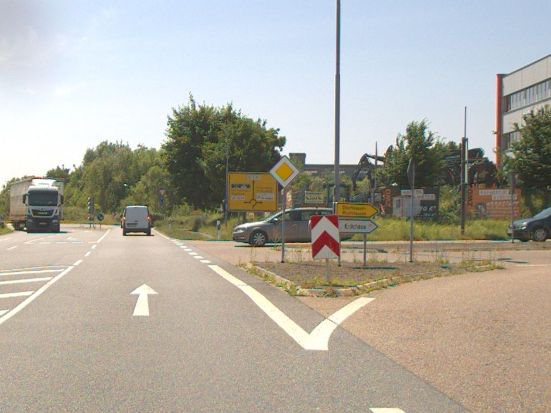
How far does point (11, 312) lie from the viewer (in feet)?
46.0

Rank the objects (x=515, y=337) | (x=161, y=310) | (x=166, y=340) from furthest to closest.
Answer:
(x=161, y=310) → (x=515, y=337) → (x=166, y=340)

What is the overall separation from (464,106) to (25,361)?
165 feet

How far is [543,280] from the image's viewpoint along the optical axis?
21722 millimetres

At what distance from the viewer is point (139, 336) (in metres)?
11.4

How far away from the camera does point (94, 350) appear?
10.2m

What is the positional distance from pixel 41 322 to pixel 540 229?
28648mm

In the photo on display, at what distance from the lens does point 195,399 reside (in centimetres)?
789

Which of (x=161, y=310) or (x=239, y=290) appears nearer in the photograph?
(x=161, y=310)

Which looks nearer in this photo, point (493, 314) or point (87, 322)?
point (87, 322)

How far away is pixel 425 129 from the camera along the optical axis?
5460 centimetres

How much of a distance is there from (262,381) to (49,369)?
2127mm

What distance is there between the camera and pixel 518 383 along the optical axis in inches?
350

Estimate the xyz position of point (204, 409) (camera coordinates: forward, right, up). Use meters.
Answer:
(7.38, -0.56, -1.52)

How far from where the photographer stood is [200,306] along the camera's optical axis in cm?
1504

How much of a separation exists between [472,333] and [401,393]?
423 cm

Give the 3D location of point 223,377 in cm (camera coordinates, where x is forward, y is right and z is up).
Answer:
(891, -49, -153)

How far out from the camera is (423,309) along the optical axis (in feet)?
48.6

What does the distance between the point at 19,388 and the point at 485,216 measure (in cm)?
4724

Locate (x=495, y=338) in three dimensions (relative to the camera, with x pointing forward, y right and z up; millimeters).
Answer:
(11763, 2638, -1524)

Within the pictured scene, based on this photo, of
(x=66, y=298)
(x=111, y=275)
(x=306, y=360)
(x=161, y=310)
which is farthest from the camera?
(x=111, y=275)

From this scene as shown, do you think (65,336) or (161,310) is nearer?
(65,336)

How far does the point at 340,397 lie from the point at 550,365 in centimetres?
283
